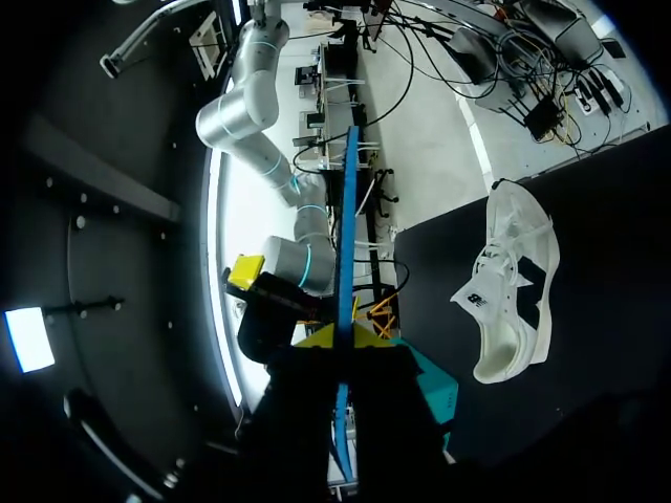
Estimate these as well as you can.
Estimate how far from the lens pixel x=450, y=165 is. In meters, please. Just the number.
1.489
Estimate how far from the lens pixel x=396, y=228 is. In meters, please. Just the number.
2.662
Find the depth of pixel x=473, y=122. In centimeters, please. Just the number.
109.2
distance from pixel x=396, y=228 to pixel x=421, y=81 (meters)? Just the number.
1.750
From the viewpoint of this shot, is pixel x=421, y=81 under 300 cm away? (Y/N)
Y
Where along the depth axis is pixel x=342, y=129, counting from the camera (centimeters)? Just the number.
353.7
